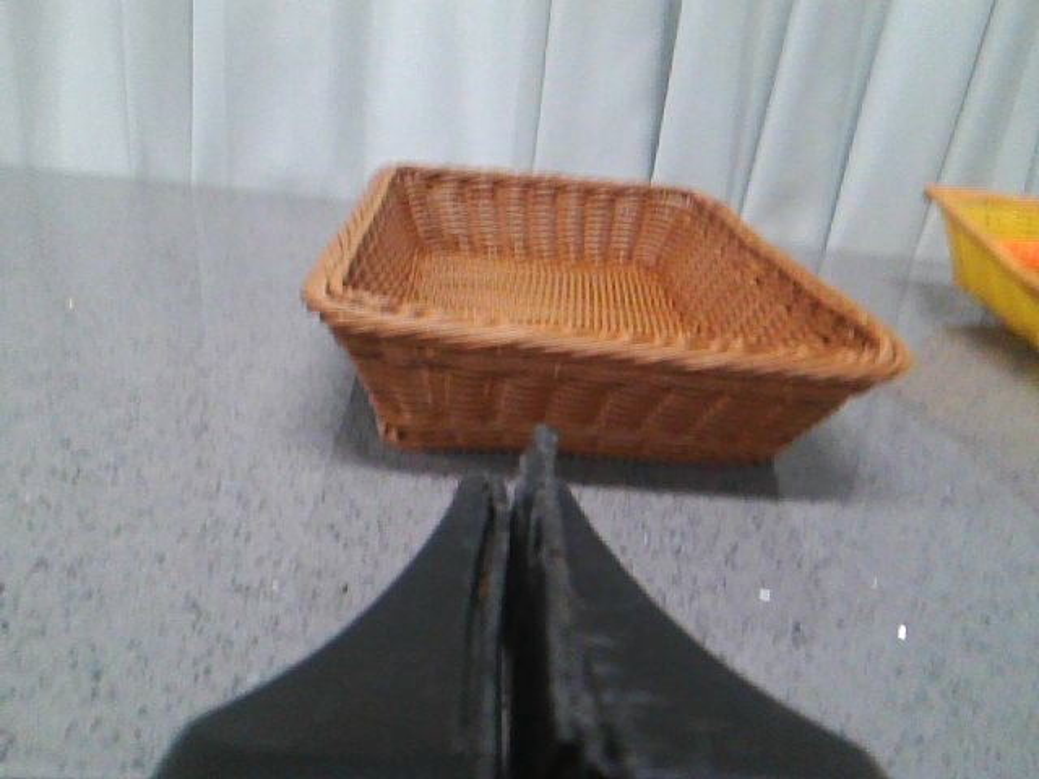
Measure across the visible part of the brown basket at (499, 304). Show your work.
Real size ≈ 23.6 cm
Edges: (307, 302), (887, 330)
Size in the image = √((887 − 307)² + (330 − 302)²) = 581 px
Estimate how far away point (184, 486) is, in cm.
28.9
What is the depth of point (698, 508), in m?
0.314
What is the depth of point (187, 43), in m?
0.698
